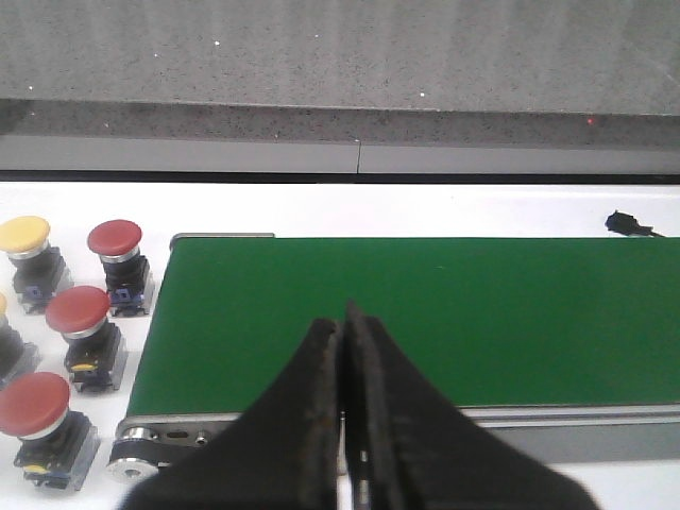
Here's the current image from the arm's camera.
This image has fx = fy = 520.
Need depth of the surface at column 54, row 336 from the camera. Roughly 41.5 centimeters.
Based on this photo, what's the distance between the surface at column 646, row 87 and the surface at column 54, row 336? Roughly 64.9 centimeters.
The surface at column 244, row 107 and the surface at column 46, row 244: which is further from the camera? The surface at column 244, row 107.
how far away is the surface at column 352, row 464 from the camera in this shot Roughly 10.6 centimeters.
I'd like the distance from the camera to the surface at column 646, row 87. Roughly 59.6 centimeters.
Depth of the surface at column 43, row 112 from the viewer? Roughly 51.0 centimeters.
